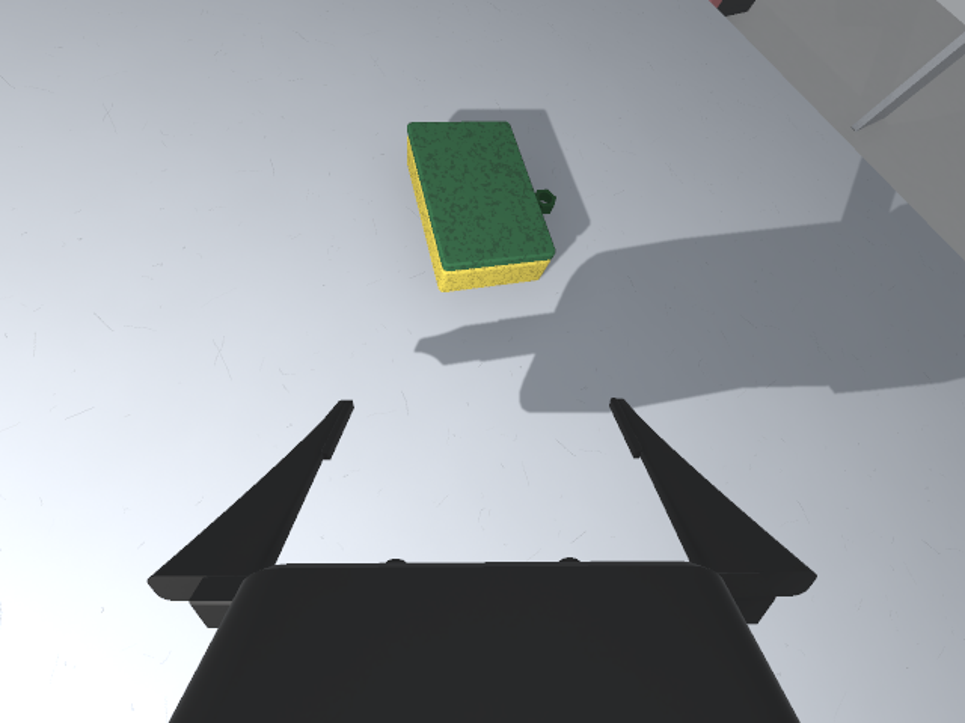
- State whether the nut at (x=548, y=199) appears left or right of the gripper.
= right
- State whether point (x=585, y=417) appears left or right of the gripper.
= right
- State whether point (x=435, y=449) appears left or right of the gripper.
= left
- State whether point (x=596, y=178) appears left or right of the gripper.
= right
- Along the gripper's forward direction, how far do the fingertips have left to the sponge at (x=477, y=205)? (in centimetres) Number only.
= 8.7
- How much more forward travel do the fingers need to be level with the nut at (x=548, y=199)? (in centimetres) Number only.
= 13.4
